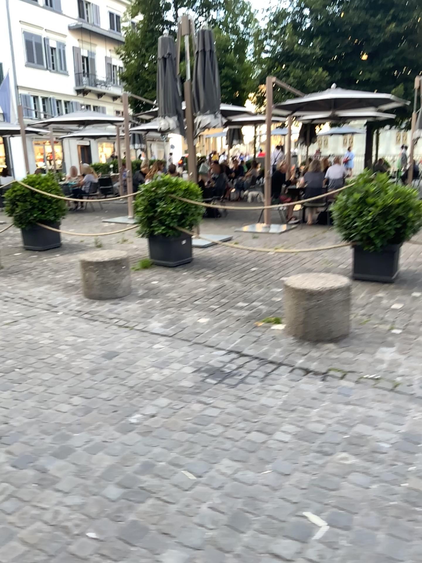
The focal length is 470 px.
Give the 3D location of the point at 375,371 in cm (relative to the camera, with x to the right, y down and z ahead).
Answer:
(105, 61, 298)

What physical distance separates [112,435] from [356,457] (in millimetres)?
1146

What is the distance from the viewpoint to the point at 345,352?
3289 millimetres

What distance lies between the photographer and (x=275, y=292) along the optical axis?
15.6 feet

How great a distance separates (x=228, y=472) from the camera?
79.2 inches

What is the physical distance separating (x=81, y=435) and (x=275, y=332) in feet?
5.96

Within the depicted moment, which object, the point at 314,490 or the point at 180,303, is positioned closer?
the point at 314,490

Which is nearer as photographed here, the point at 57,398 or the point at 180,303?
the point at 57,398

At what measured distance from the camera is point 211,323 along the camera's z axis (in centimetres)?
392

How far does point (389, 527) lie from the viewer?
1699 mm

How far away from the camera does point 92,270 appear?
4652mm

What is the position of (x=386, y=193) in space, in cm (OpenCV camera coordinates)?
(182, -84, 488)

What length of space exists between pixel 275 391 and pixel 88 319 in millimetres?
1956

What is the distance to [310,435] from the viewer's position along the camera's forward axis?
2287mm

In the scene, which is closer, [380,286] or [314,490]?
[314,490]

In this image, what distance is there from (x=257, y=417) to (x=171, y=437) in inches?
18.4

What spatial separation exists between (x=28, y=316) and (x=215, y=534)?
9.73ft

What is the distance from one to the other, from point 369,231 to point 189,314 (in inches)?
81.1

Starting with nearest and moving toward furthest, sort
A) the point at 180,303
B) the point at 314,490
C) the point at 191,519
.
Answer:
the point at 191,519
the point at 314,490
the point at 180,303

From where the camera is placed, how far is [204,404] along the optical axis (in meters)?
2.60

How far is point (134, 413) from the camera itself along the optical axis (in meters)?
2.51

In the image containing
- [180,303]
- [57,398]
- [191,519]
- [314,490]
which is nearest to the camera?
[191,519]

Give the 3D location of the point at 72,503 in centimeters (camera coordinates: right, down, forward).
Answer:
(-54, 89, 185)
